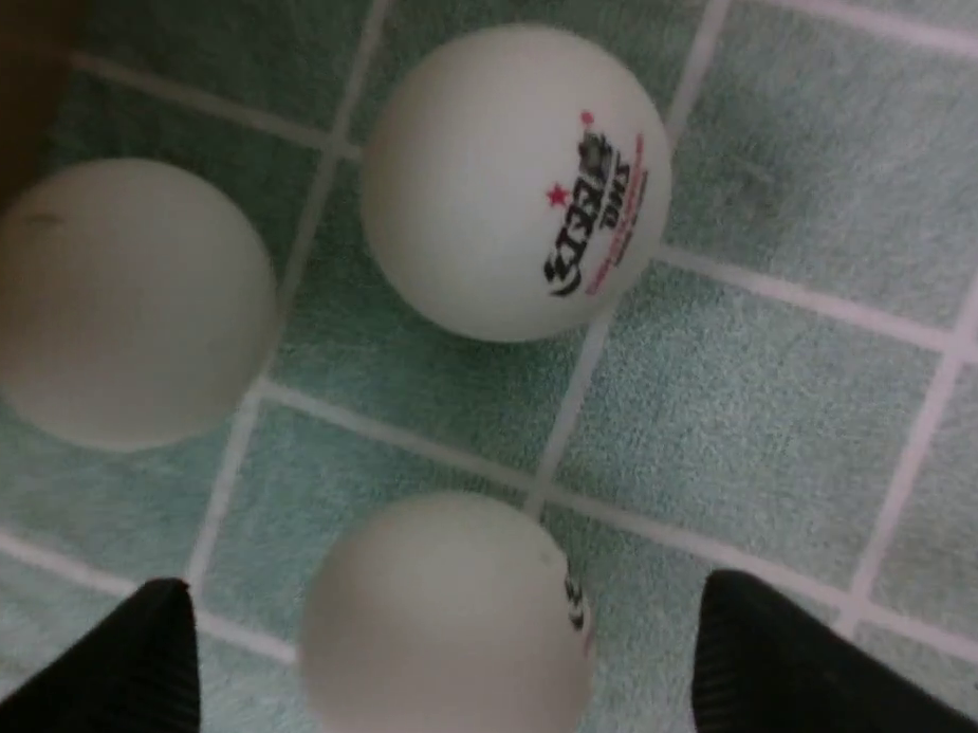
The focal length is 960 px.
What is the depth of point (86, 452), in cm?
15.9
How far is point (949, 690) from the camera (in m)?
0.142
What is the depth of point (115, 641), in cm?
9.8
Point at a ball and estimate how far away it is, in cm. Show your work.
Position in the image: (514, 154)
Edges: (362, 182), (669, 182)
Size in the image = 669 − 362 = 307 px
Physical size ≈ 3.8 cm
Distance from the camera = focal length × physical size / size in the image = 960 × 3.8 / 307 = 11.9 cm
